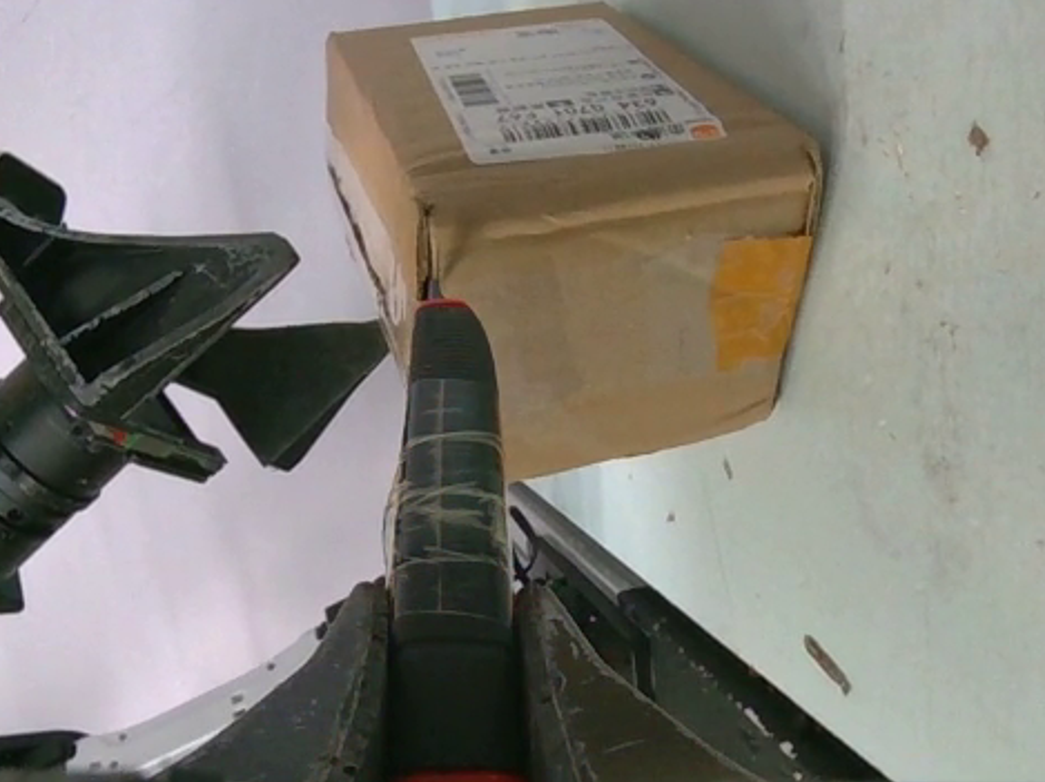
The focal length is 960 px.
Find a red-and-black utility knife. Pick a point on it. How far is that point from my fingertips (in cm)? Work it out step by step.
Where the fingertips would meet: pixel (460, 603), depth: about 14.9 cm
Red-and-black utility knife: pixel (455, 620), depth: about 12.1 cm
Forward = object depth - fingertip depth = 12.1 - 14.9 = -2.8 cm
Right of the fingertips: about 0.0 cm
Down from the fingertips: about -0.1 cm
Total distance = sqrt(forward^2 + right^2 + down^2) = sqrt((-2.8)^2 + 0.0^2 + (-0.1)^2) = 2.8 cm
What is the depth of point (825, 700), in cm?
33.2
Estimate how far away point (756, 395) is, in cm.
32.7
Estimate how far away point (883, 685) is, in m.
0.296
